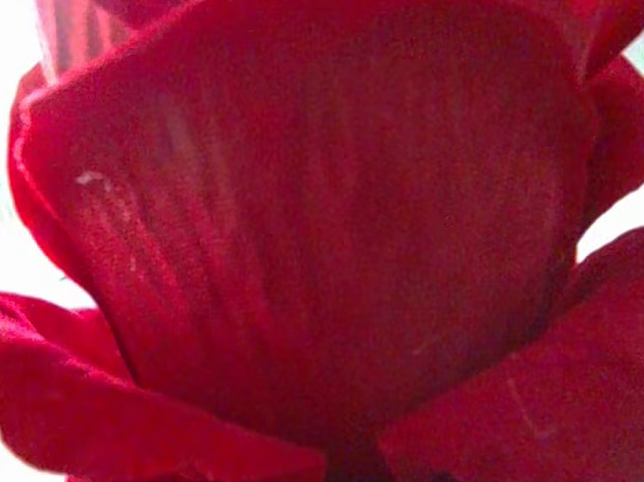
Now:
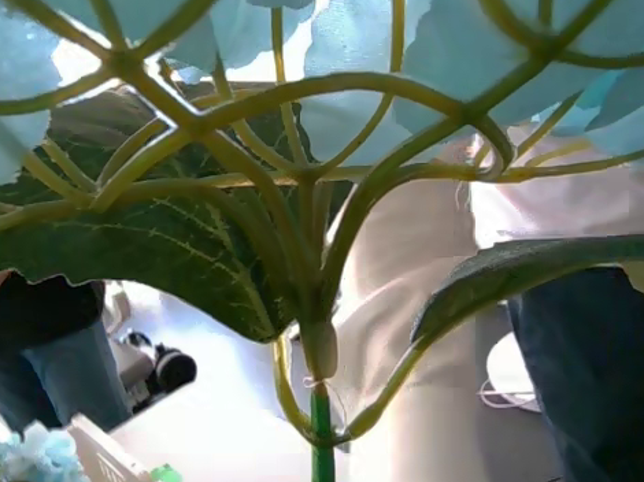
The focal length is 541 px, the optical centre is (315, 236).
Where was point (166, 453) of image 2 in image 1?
out of view
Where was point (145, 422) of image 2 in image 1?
out of view
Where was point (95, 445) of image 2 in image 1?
out of view
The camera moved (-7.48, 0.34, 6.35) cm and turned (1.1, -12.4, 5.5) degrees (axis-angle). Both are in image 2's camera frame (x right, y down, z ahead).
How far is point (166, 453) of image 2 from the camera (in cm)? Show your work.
In image 1: out of view, so can't triangulate
Estimated depth ≈ 86.9 cm
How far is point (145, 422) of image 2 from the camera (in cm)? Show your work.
In image 1: out of view, so can't triangulate
Estimated depth ≈ 98.0 cm
